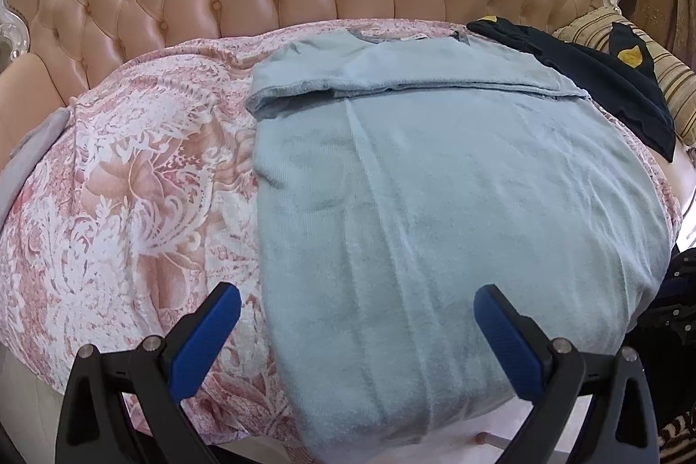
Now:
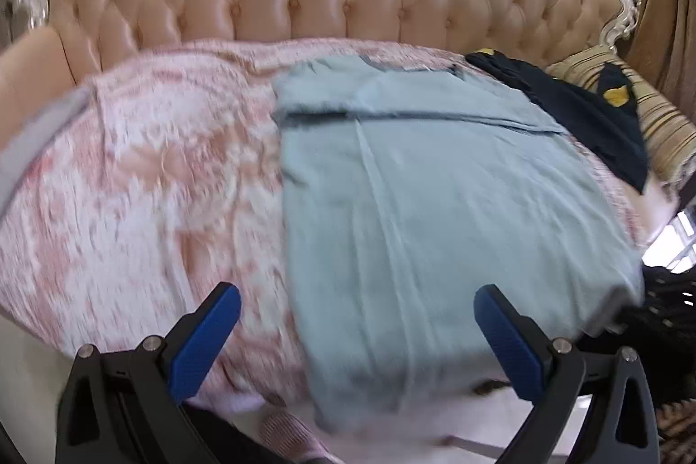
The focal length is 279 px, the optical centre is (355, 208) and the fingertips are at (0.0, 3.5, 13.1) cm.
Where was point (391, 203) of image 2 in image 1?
[395, 200]
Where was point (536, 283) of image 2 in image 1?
[582, 282]
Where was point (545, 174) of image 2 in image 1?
[577, 145]
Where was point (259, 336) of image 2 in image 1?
[238, 377]
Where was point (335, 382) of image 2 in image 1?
[330, 432]
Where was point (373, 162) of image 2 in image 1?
[368, 148]
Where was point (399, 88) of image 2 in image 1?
[395, 58]
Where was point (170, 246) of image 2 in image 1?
[134, 275]
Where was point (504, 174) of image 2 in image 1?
[533, 149]
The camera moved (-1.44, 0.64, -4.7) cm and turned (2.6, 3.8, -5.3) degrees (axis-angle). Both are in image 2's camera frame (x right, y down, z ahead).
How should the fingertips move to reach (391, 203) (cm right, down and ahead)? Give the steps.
In image 1: (395, 200)
Lens distortion: small
Without the rotation = (395, 200) rotated by (-2.6, -3.8, 5.3) degrees = (376, 216)
Shift in x = 376 - 391 = -15 px
Pixels from centre = 376 - 355 = 21 px
Depth = (focal length · move right - pixels from centre · move ahead) / shift = (279 · (-1.44) - 21 · (-4.7)) / (-15) = (-401.76 - (-98.7)) / (-15) = -303.06 / (-15) = 20.2 cm
Right of the camera = (x - centre x) · depth / focal length = (391 - 355) · 20.2 / 279 = 2.6 cm
Down from the camera = (y - centre y) · depth / focal length = (203 - 208) · 20.2 / 279 = -0.4 cm
From the fingertips = (right, down, depth) - fingertips = (2.6, -0.4, 20.2) - (0.0, 3.5, 13.1) = (2.6, -3.9, 7.1) cm
Between the fingers? no
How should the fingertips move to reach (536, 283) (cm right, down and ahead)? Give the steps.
In image 1: (582, 282)
Lens distortion: too large to triangulate
Depth ≈ 17.3 cm
Right of the camera ≈ 13.7 cm
Down from the camera ≈ 5.7 cm
From the fingertips = (right, down, depth) - fingertips = (13.7, 5.7, 17.3) - (0.0, 3.5, 13.1) = (13.7, 2.2, 4.2) cm
Between the fingers? no
